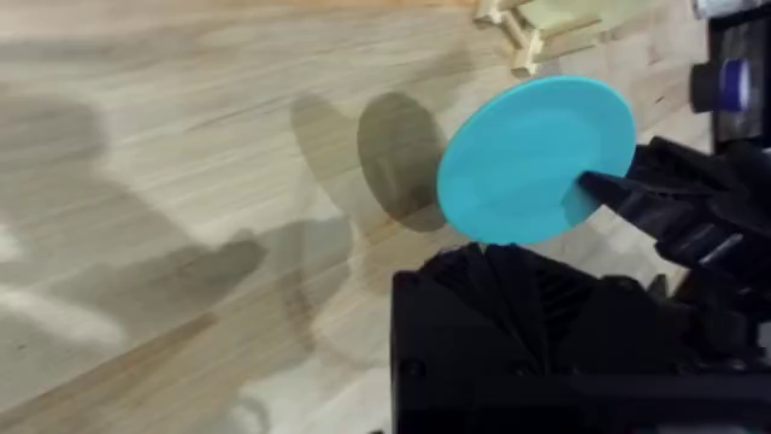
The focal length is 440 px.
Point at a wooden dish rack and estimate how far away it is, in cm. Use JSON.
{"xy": [537, 22], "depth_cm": 40.1}
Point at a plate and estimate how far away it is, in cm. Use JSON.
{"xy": [537, 157], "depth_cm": 25.1}
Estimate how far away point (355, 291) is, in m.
0.297
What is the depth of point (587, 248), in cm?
54.0
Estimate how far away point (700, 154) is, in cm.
27.4
